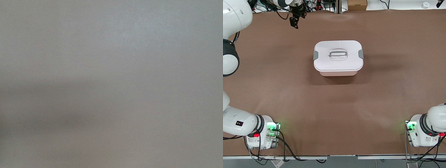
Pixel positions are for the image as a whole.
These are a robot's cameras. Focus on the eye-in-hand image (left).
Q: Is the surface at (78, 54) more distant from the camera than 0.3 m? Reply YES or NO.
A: YES.
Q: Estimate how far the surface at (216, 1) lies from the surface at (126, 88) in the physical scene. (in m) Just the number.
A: 0.307
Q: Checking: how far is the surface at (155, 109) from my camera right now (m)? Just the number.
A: 0.600
